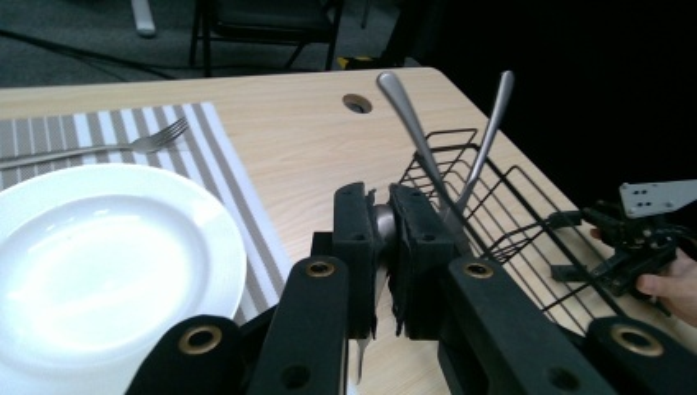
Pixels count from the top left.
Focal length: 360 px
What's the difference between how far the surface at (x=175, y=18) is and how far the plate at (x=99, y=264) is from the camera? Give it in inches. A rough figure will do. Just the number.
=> 55
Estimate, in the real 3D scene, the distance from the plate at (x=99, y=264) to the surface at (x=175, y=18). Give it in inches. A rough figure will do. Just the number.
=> 70
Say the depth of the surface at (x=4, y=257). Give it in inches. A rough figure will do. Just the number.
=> 10
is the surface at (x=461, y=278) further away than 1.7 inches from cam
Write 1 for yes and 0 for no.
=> 1
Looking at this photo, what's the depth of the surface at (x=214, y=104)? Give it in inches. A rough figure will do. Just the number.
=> 18
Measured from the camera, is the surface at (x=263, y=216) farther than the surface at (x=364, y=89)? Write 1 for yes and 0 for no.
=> 0
